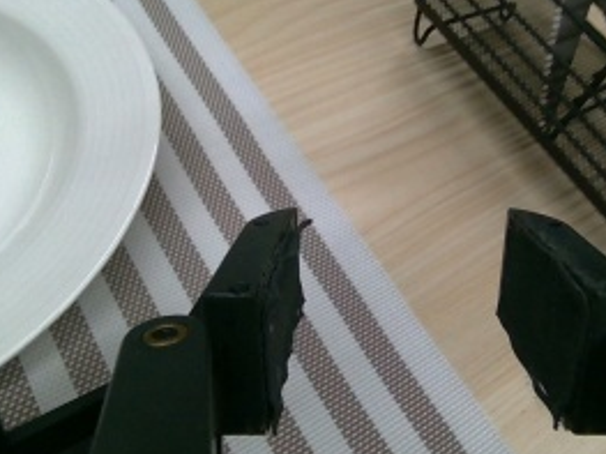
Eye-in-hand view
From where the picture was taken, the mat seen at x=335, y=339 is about 189 millimetres away.
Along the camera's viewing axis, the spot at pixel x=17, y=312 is 154 millimetres out.
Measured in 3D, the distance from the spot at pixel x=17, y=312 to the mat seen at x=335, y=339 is 102 millimetres.
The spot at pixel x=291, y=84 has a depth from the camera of 247 millimetres.
